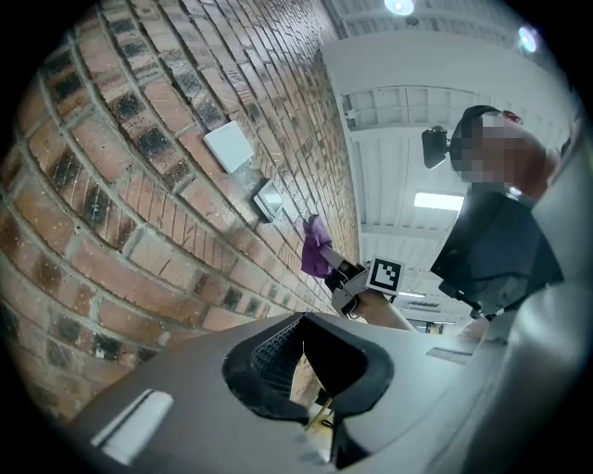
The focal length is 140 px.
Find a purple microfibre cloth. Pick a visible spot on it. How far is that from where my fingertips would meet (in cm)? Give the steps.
Where the fingertips would meet: at (307, 301), depth ~ 11.0 cm
Purple microfibre cloth: at (313, 266), depth ~ 32.8 cm
Forward = object depth - fingertip depth = 32.8 - 11.0 = 21.8 cm
Right of the fingertips ~ 3.0 cm
Down from the fingertips ~ 1.7 cm
Distance = sqrt(forward**2 + right**2 + down**2) = sqrt(21.8**2 + 3.0**2 + 1.7**2) = 22.1 cm
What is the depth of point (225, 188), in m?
0.258
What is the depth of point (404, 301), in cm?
327.4
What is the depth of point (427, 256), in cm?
199.3
